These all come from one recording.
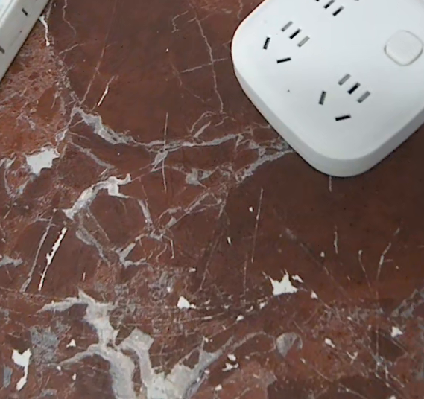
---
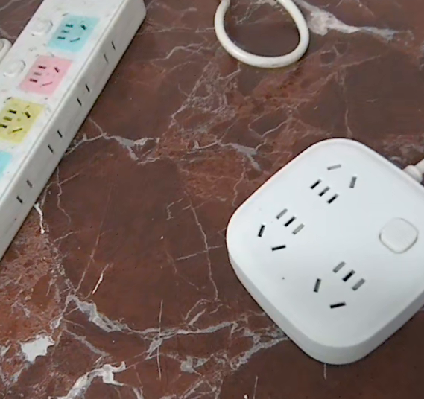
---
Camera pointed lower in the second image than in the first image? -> No
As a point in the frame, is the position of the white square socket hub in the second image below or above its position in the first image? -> Below
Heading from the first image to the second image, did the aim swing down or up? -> Up
